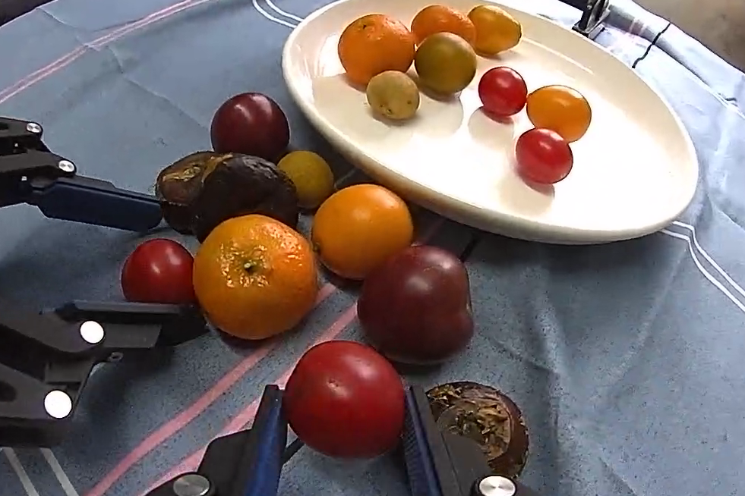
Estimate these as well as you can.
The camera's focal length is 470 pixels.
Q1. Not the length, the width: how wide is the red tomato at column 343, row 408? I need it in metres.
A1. 0.031 m

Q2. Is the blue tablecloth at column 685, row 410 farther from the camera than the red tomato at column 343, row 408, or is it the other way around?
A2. The blue tablecloth

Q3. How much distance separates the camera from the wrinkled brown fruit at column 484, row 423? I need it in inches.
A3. 5.3 in

